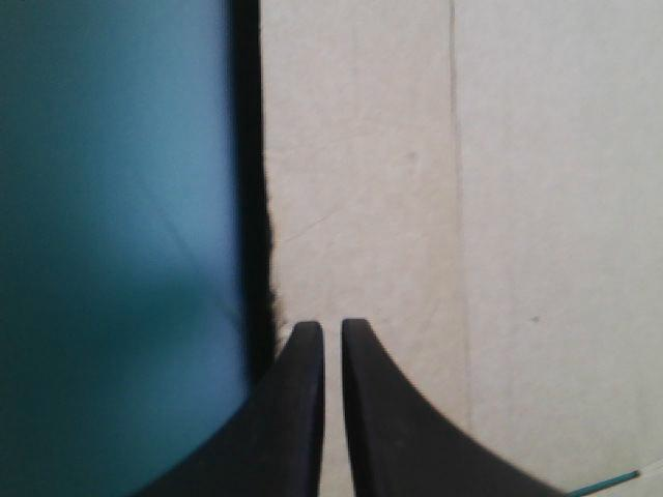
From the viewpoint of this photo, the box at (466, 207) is twenty-five centimetres away.
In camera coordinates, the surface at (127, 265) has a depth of eighteen centimetres.
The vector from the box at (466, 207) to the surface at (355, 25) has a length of ten centimetres.
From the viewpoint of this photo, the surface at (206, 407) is nineteen centimetres away.
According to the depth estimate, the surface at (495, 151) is twenty-six centimetres from the camera.
